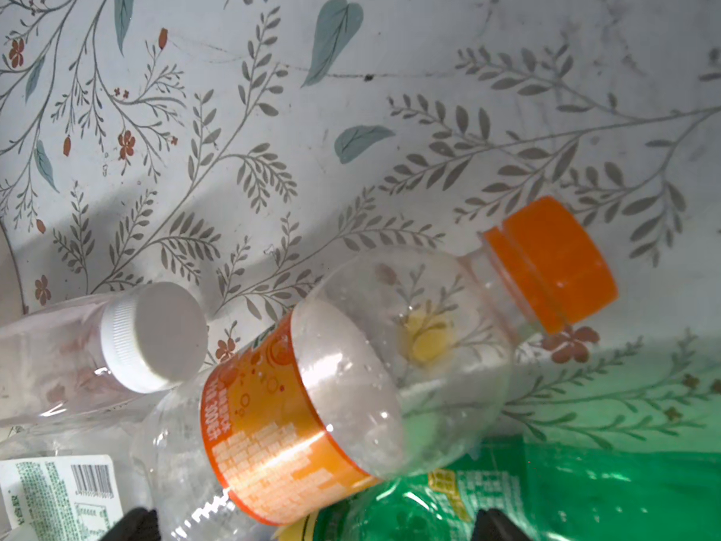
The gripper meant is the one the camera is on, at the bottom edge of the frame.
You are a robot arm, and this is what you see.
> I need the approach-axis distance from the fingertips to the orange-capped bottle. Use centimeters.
2.3
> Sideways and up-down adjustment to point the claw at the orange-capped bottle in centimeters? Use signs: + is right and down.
(0.0, -2.3)
